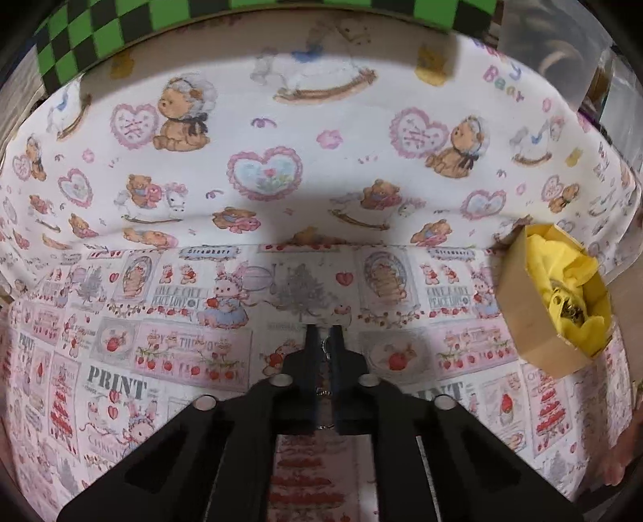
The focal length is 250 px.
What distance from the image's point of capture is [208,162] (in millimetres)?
101

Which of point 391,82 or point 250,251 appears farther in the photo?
point 250,251

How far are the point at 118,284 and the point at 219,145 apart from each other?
0.131m

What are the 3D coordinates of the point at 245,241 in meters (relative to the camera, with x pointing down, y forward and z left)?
(-0.018, 0.157, 0.049)

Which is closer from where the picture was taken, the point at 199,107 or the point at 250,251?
the point at 199,107

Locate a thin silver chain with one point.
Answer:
(326,353)

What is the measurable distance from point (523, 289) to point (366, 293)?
0.358ft

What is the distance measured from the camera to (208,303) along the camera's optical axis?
0.135 metres

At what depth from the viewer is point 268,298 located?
0.141 metres

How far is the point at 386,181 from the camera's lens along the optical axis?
0.384 feet

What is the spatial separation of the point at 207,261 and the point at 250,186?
0.211ft

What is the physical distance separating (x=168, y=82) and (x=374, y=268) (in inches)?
6.02

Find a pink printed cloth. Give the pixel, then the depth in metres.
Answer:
[160, 321], 0.124 metres

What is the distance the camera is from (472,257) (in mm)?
166

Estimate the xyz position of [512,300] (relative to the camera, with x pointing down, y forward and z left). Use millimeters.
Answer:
(23, 133, -134)

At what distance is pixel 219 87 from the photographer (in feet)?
0.238

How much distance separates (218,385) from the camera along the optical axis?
108 millimetres

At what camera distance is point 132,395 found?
0.310ft

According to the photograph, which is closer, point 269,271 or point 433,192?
point 433,192
